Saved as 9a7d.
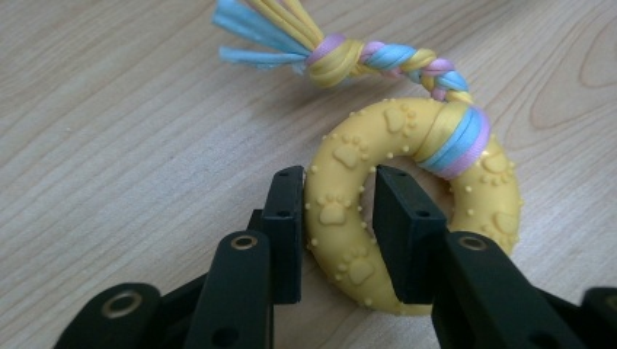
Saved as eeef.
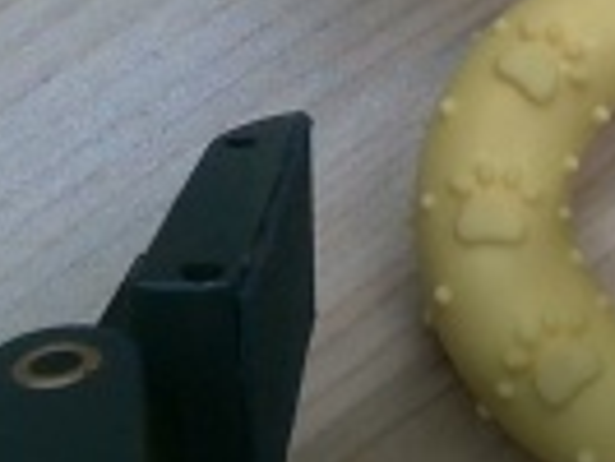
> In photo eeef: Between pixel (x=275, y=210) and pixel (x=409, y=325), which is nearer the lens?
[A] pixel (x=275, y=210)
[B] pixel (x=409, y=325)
A
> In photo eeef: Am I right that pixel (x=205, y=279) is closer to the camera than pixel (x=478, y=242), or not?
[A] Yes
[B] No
A
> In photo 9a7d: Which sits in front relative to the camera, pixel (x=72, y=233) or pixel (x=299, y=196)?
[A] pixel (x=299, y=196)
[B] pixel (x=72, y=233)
A
